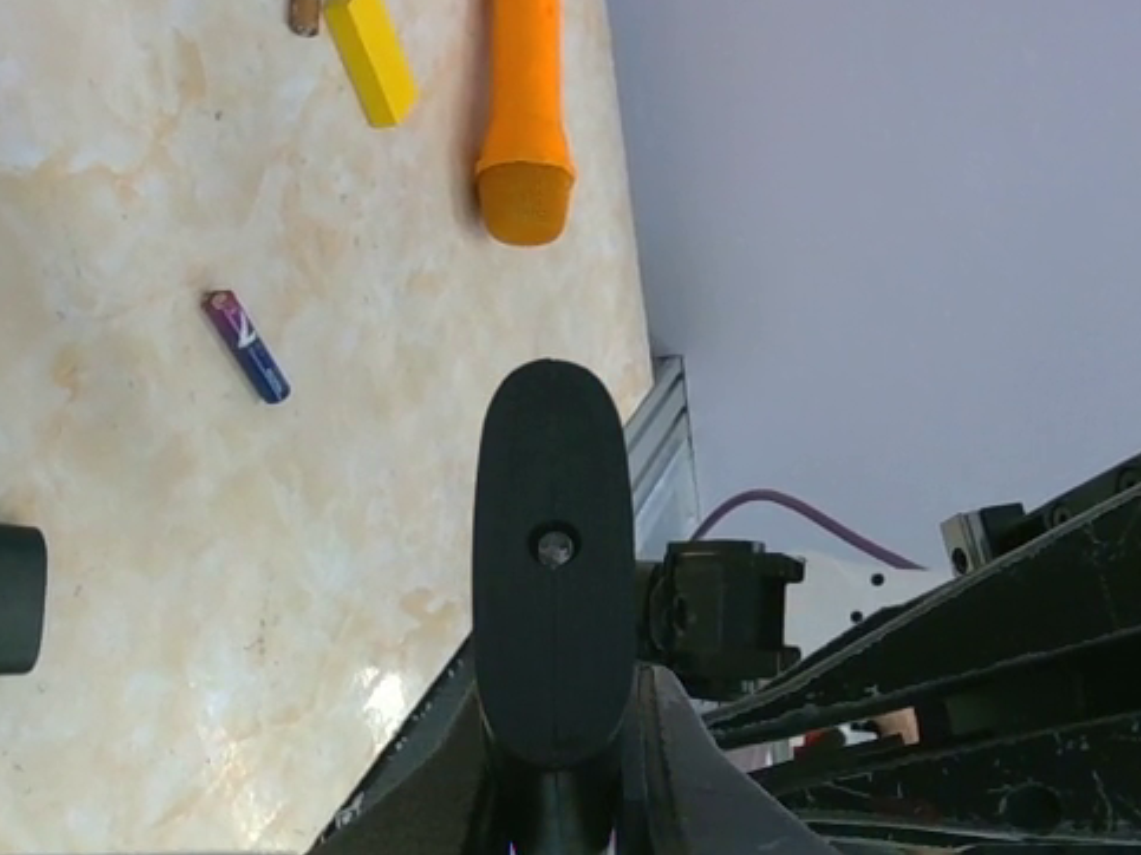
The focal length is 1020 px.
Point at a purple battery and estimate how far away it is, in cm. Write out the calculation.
Pixel: (227, 315)
Endpoints: (211, 290), (283, 399)
Apparent span = sqrt((283 - 211)**2 + (399 - 290)**2) = 131 px
Actual span ~ 4.5 cm
Distance from the camera = focal length * actual span / apparent span = 1020 * 4.5 / 131 = 35.0 cm
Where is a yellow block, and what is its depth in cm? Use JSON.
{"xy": [367, 36], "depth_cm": 39.6}
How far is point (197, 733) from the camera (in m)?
0.34
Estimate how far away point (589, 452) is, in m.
0.09
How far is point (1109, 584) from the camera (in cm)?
15.2
